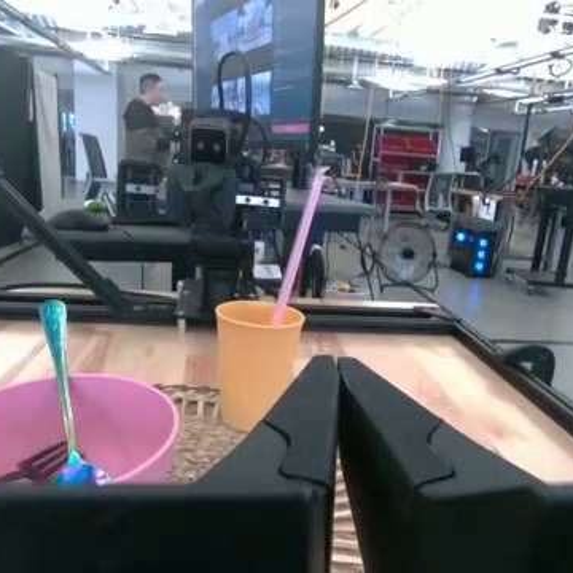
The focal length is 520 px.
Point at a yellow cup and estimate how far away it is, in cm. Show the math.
Location: (260, 347)
Endpoints: (218, 366), (292, 366)
Size in the image = 292 - 218 = 74 px
Actual size ~ 6.7 cm
Distance = focal length * actual size / size in the image = 520 * 6.7 / 74 = 47.1 cm
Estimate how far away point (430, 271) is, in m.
5.34
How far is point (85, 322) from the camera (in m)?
0.74
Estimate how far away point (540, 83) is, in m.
5.50
